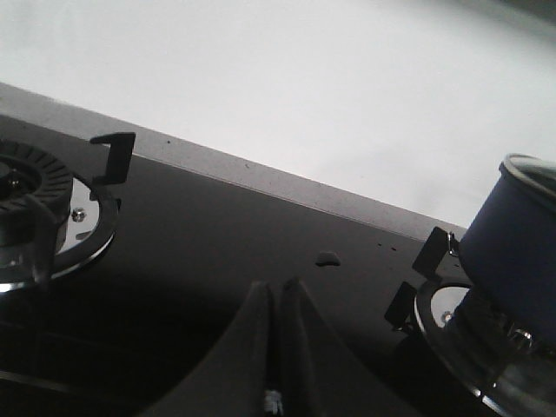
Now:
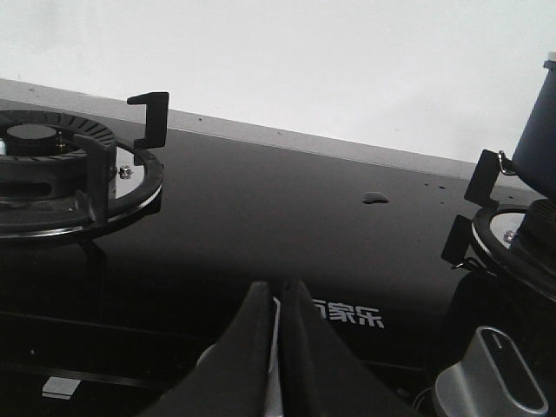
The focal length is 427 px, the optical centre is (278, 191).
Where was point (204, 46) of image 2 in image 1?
[182, 70]
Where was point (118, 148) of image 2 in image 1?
[76, 182]
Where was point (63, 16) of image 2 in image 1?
[38, 18]
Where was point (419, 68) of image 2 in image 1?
[390, 122]
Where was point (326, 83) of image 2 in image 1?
[299, 124]
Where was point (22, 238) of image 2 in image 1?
out of view
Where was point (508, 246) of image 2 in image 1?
[443, 327]
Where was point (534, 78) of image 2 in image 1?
[496, 147]
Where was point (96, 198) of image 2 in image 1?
[41, 262]
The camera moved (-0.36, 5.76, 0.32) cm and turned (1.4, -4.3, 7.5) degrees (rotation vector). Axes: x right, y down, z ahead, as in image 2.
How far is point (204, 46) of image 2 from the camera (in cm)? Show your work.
Same point in image 1: (182, 70)
Lens distortion: small
Without the rotation = (182, 70) rotated by (-1.4, 4.3, -7.5) degrees = (202, 94)
Parallax in y = 94 - 46 = 48 px
Pixels from centre = 94 - 191 = -97 px
Depth = (focal length · move down - pixels from centre · move ahead) / parallax = (427 · 5.76 - (-97) · 0.32) / 48 = (2459.52 - (-31.04)) / 48 = 2490.56 / 48 = 51.9 cm
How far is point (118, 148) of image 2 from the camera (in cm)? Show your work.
Same point in image 1: (76, 182)
Lens distortion: small
Without the rotation = (76, 182) rotated by (-1.4, 4.3, -7.5) degrees = (115, 216)
Parallax in y = 216 - 148 = 68 px
Pixels from centre = 216 - 191 = 25 px
Depth = (focal length · move down - pixels from centre · move ahead) / parallax = (427 · 5.76 - 25 · 0.32) / 68 = (2459.52 - 8) / 68 = 2451.52 / 68 = 36.1 cm
